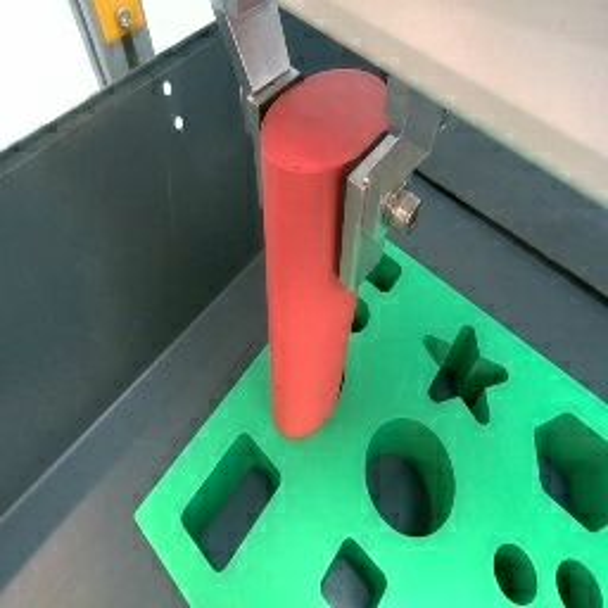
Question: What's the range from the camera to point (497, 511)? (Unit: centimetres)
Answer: Somewhere near 20.8 centimetres.

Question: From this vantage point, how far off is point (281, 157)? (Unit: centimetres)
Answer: It's 10.6 centimetres away.

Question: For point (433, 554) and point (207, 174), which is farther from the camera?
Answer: Looks like point (207, 174).

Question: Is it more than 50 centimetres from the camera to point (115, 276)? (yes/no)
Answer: no

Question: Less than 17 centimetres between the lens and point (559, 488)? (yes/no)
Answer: no

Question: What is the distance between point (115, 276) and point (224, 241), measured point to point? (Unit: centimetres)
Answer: Roughly 9.4 centimetres.

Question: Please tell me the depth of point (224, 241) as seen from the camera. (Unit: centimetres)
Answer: Roughly 32.3 centimetres.

